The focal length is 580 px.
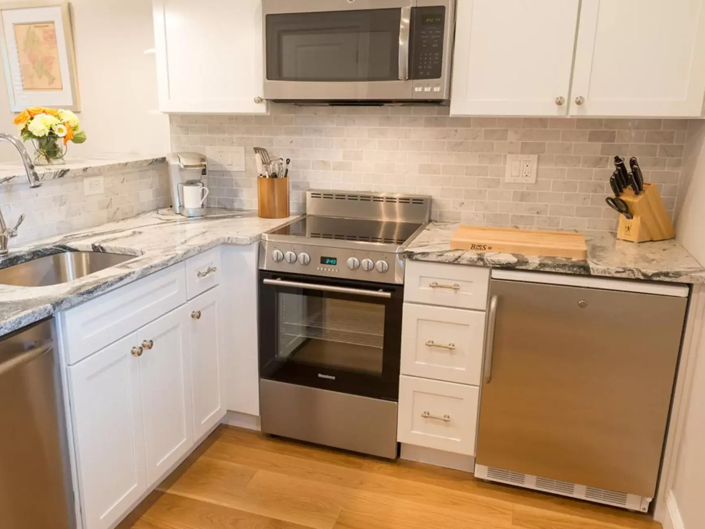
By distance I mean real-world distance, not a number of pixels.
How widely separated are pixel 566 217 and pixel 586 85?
63 cm

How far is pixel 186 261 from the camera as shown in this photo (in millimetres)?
2227

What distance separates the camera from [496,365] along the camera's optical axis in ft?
7.41

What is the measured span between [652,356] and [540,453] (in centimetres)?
56

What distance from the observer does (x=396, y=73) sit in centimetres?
232

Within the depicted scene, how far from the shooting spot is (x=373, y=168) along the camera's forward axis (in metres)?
2.84

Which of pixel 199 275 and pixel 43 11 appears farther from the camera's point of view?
pixel 43 11

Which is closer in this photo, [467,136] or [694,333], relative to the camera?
[694,333]

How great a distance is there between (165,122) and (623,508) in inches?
109

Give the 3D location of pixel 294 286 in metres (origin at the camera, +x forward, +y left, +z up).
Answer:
(2.42, 0.24, -0.09)

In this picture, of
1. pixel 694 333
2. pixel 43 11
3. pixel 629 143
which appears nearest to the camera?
pixel 694 333

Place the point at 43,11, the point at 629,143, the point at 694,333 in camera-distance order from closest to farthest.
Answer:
the point at 694,333 < the point at 629,143 < the point at 43,11

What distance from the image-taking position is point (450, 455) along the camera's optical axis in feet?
8.22

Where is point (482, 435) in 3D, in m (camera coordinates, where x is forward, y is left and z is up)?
(2.35, -0.52, -0.68)

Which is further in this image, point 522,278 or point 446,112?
point 446,112

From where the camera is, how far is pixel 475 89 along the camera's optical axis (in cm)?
234

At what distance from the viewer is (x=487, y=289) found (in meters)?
2.22

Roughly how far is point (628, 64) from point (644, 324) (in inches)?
37.0

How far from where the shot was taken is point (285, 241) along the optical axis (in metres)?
2.41

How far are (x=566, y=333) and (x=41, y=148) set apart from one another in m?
2.30

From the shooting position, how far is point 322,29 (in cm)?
238

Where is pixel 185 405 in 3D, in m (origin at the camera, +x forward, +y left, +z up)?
(2.31, 0.67, -0.57)

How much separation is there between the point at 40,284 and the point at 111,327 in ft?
1.82
